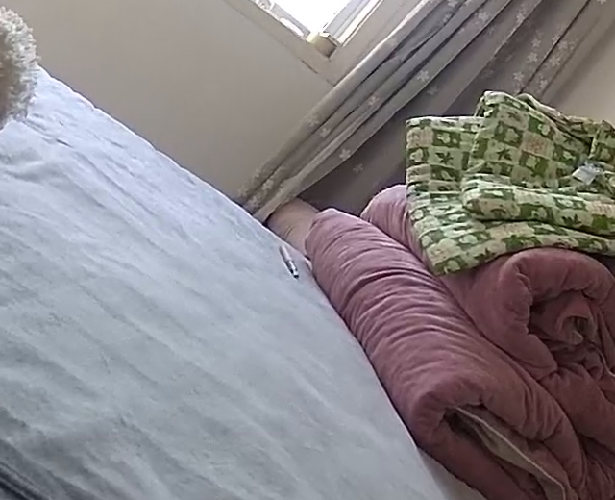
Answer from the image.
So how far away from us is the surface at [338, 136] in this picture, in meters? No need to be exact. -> 2.25 meters
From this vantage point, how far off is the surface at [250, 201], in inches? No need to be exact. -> 89 inches
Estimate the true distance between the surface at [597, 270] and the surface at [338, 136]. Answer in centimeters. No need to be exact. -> 149 centimeters
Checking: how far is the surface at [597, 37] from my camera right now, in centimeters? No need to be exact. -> 244 centimeters
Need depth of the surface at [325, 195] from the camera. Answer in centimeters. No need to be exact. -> 233 centimeters
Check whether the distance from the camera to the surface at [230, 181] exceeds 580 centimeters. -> no
